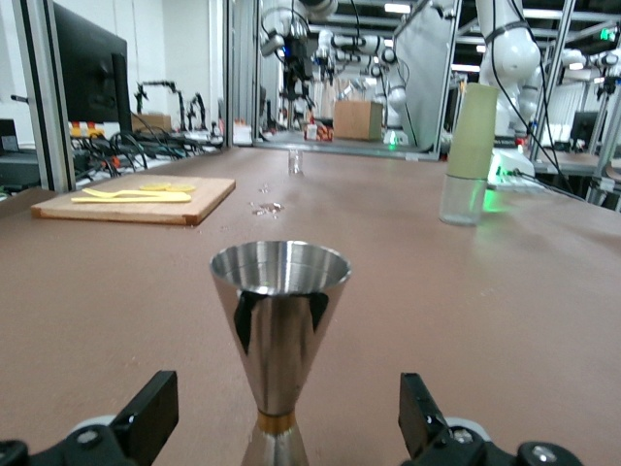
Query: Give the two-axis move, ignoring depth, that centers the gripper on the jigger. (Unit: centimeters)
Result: 0.7 cm left and 4.3 cm up, roughly.
